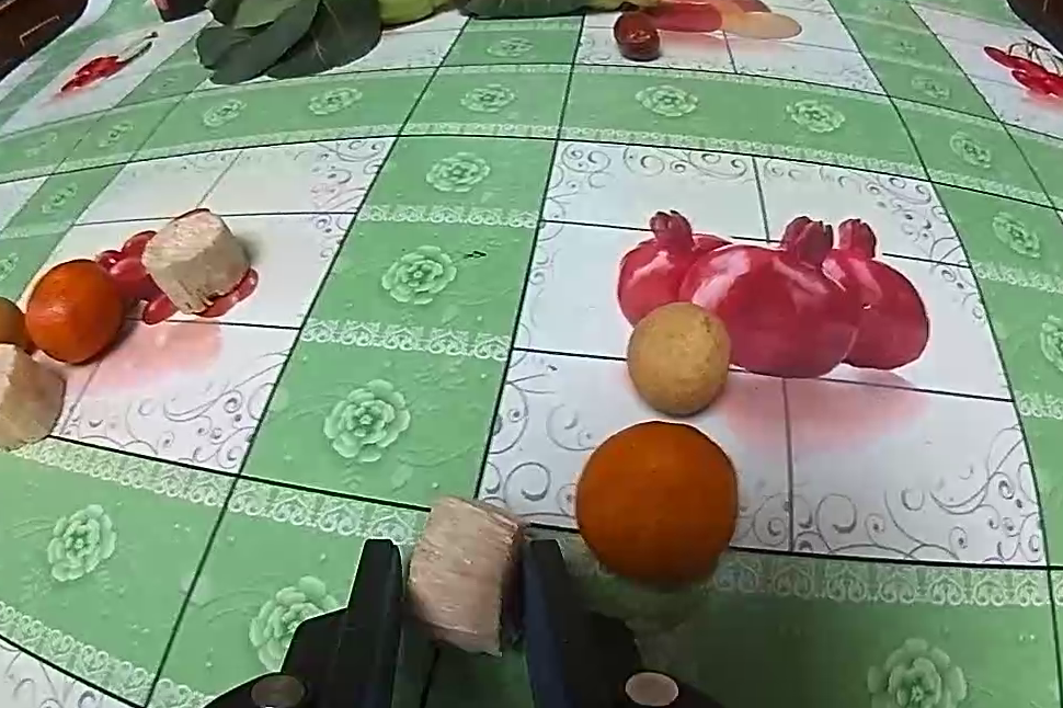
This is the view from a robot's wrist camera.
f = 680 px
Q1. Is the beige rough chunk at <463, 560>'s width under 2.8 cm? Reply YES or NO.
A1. YES

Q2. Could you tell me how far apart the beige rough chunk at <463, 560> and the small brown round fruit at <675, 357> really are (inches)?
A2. 2.4 in

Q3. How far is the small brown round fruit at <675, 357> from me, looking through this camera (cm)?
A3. 13.7 cm

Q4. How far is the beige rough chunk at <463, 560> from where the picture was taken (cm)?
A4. 11.6 cm

